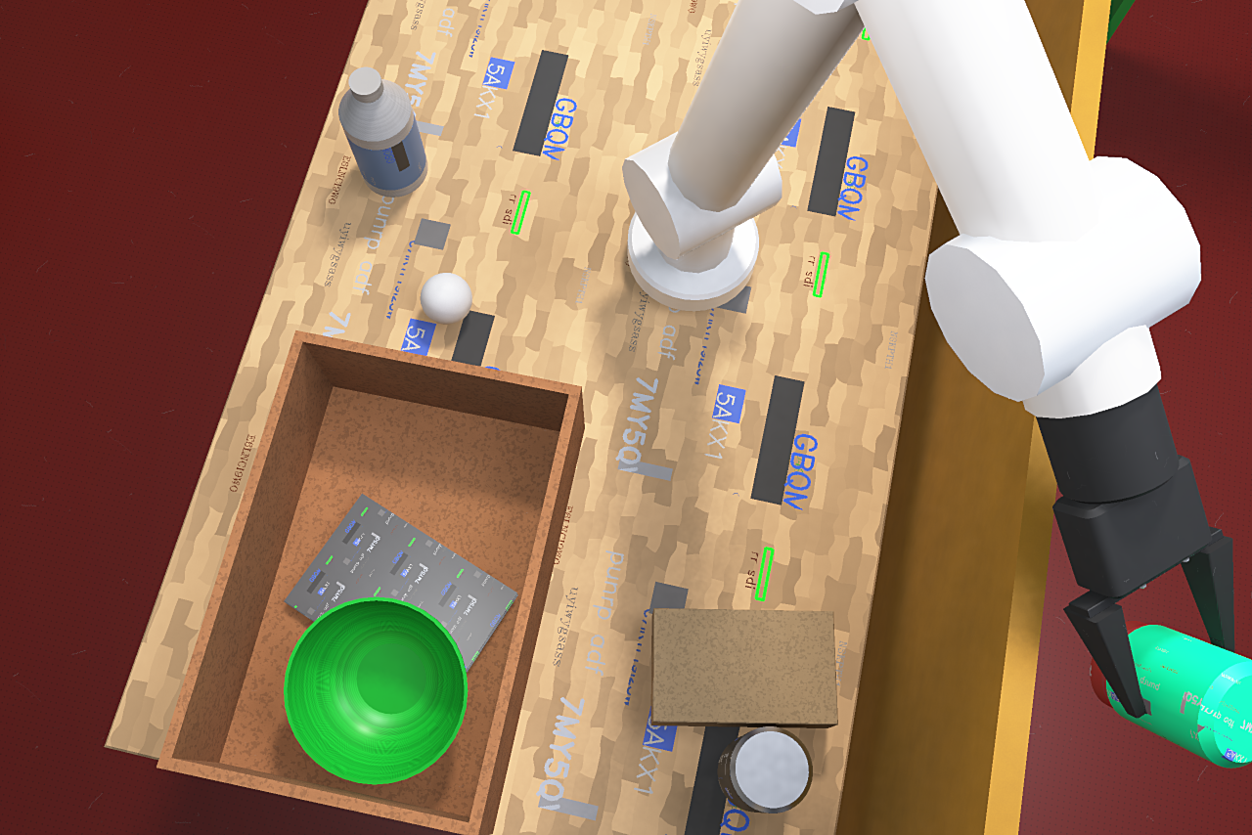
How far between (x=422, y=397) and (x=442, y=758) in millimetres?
334

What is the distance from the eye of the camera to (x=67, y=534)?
1.74 meters

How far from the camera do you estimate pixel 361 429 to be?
3.693ft

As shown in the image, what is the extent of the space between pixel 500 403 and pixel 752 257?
0.958ft

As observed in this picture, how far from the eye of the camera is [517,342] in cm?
115.9

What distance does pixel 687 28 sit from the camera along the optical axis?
4.192ft

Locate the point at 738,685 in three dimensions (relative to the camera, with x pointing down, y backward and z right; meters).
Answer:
(0.232, -1.002, 0.097)

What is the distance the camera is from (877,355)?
115.9 cm

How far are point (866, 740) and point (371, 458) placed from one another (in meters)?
0.54

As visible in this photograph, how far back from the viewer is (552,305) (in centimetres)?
117.2

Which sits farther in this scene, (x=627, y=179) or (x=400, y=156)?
(x=400, y=156)

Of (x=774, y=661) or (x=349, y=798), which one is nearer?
(x=349, y=798)

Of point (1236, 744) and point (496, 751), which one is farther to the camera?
point (496, 751)

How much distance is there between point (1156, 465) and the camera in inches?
25.99

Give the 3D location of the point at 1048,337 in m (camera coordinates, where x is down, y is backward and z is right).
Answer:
(-0.042, -0.610, 0.222)

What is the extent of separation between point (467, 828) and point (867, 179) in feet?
2.47

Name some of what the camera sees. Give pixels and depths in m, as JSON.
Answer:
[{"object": "box", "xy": [743, 668], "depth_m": 1.007}, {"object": "book", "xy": [403, 573], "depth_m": 1.071}]

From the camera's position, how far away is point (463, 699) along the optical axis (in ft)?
3.24
